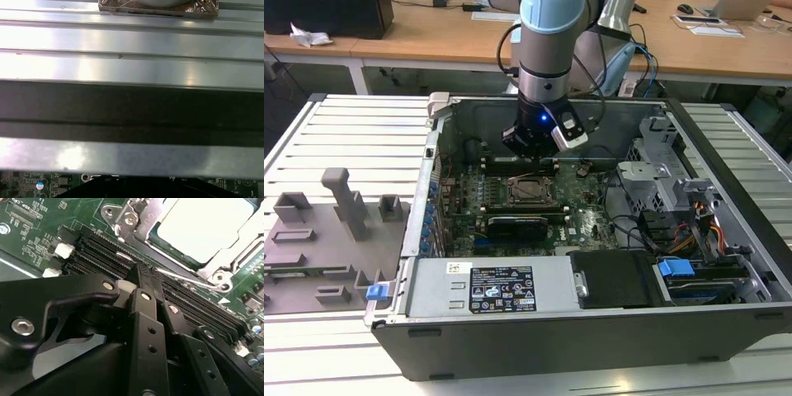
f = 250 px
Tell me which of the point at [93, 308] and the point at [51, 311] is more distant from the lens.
The point at [93, 308].
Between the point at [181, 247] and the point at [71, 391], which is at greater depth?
The point at [181, 247].
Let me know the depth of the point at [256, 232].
5.8 inches.
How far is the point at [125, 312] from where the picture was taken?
4.4 inches.
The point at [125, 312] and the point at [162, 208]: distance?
2.6 inches.
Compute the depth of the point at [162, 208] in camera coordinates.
5.5 inches.
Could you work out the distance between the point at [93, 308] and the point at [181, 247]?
3.0 inches.
